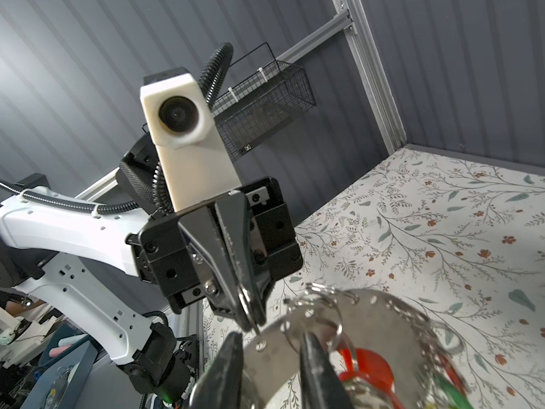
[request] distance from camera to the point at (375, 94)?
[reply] It's roughly 29.8 inches from the lens.
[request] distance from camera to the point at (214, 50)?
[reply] It's roughly 24.8 inches from the lens.
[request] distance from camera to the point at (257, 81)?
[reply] It's roughly 25.8 inches from the lens.
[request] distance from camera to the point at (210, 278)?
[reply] It's roughly 6.8 inches from the lens.
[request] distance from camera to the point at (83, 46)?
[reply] It's roughly 22.3 inches from the lens.
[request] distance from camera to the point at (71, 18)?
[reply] It's roughly 21.5 inches from the lens.
